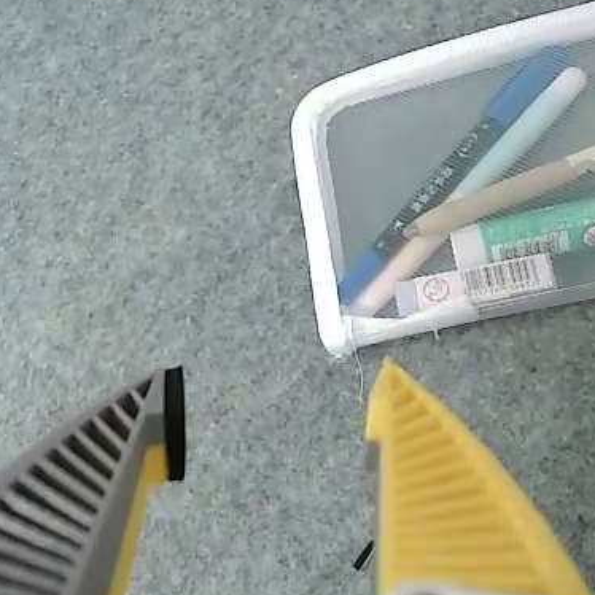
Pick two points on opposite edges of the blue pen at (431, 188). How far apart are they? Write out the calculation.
Physical size ≈ 14.3 cm
Edges: (339, 291), (562, 46)
Size in the image = √((562 − 339)² + (291 − 46)²) = 331 px
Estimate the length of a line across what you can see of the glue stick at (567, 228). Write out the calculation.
Physical size ≈ 1.8 cm
Edges: (562, 205), (572, 250)
Size in the image = √((572 − 562)² + (250 − 205)²) = 46 px
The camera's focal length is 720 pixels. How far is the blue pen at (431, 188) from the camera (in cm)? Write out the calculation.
Distance = focal length × physical size ÷ size in the image = 720 × 14.3 ÷ 331 = 31.1 cm
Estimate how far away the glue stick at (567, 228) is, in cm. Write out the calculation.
Distance = focal length × physical size ÷ size in the image = 720 × 1.8 ÷ 46 = 28.2 cm
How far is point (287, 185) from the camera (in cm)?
34.8
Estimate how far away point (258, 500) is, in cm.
31.1
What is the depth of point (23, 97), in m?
0.43
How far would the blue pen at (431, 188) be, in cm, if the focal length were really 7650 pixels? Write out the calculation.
Distance = focal length × physical size ÷ size in the image = 7650 × 14.3 ÷ 331 = 330.5 cm
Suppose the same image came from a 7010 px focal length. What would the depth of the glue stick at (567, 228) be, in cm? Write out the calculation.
Distance = focal length × physical size ÷ size in the image = 7010 × 1.8 ÷ 46 = 274.3 cm
